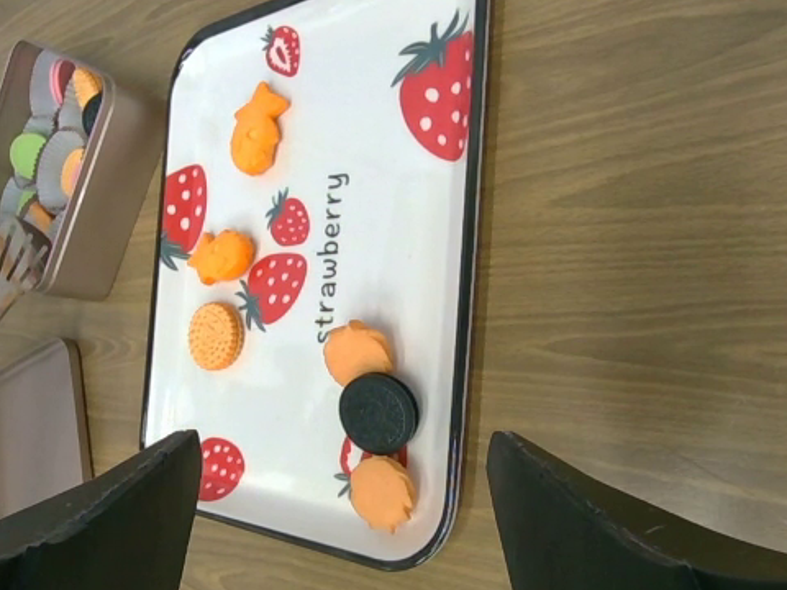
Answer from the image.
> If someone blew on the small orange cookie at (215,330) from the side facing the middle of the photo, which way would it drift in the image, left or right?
left
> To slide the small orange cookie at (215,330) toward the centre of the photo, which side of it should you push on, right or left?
left
